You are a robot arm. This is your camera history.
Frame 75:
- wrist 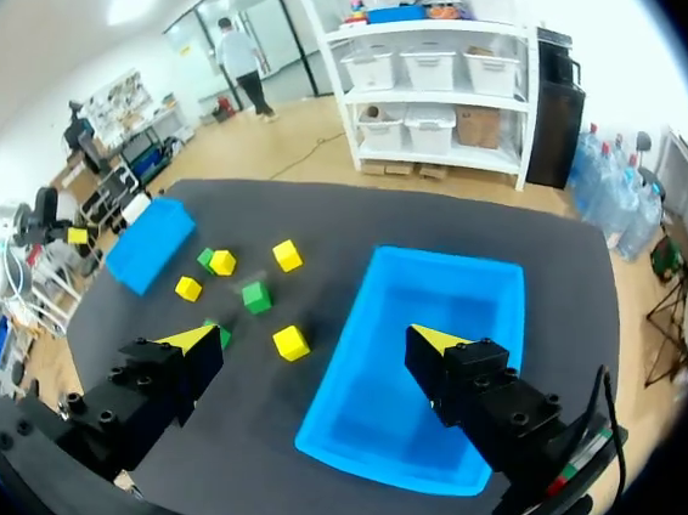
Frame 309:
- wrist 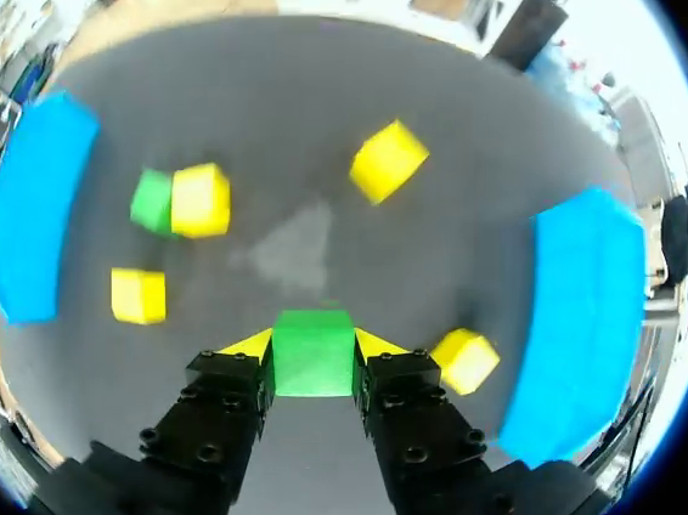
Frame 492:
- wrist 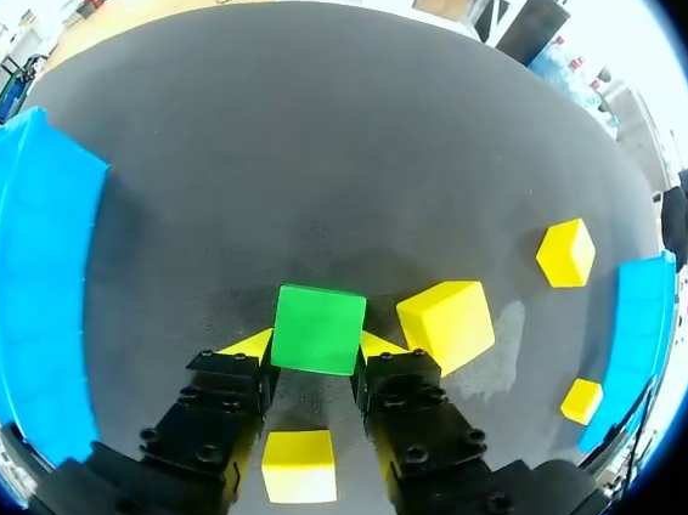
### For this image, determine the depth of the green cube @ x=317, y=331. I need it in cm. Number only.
9.1

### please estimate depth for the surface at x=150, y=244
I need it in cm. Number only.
10.2

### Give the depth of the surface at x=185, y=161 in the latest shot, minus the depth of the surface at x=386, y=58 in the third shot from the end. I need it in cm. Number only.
-92.7

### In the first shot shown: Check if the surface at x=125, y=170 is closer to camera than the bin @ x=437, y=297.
no

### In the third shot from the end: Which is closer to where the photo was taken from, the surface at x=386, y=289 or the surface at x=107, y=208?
surface at x=386, y=289

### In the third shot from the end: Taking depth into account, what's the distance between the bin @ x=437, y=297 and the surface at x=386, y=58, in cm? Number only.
131.8

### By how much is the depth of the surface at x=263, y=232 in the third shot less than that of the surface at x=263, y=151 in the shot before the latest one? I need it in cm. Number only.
5.9

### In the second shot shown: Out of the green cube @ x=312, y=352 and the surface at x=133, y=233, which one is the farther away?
surface at x=133, y=233

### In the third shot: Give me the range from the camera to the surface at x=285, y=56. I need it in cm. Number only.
11.8

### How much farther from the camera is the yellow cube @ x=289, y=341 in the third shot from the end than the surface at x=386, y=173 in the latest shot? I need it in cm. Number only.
16.8

